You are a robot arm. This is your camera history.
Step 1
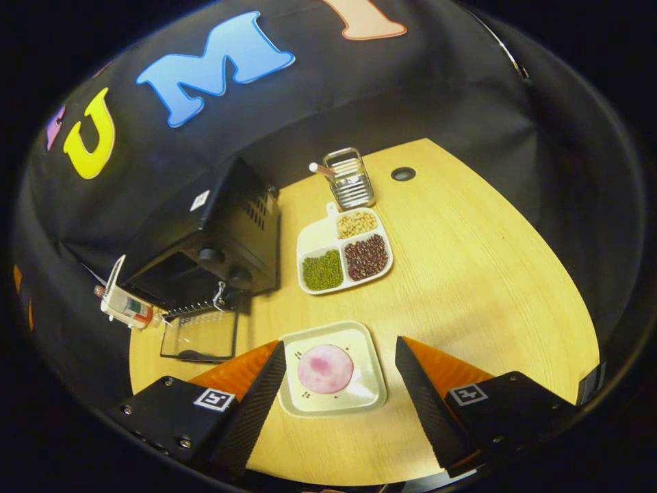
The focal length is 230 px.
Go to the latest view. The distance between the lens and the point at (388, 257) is 31.9 centimeters.
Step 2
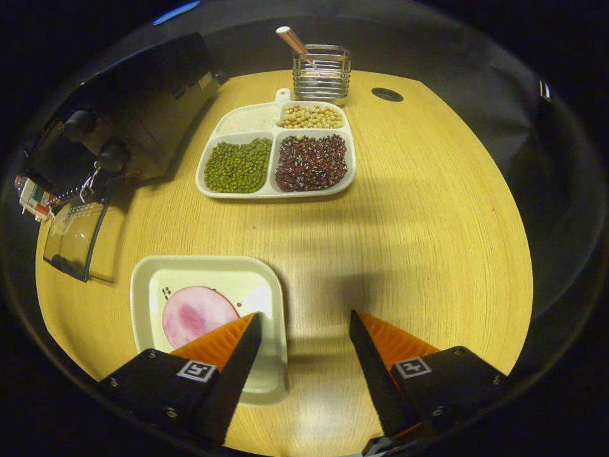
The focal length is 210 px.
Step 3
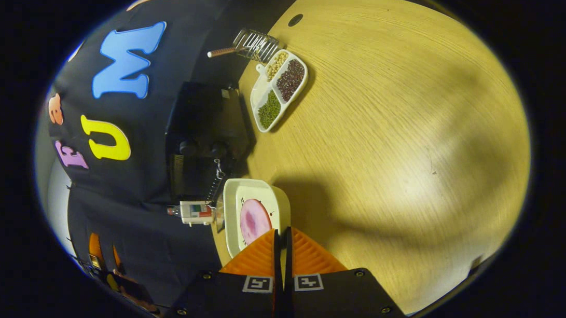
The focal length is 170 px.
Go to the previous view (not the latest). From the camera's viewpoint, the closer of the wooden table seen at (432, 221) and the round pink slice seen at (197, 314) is the round pink slice.
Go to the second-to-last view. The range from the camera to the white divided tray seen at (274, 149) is 18.2 centimeters.
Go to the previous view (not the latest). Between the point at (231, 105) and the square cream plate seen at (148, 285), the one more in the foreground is the square cream plate seen at (148, 285).
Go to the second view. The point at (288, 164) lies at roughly 17.8 centimeters from the camera.
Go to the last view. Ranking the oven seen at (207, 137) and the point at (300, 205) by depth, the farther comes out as the oven seen at (207, 137).
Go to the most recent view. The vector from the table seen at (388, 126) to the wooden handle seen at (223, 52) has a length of 31.1 centimeters.
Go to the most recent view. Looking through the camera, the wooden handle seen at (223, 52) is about 24.0 centimeters away.
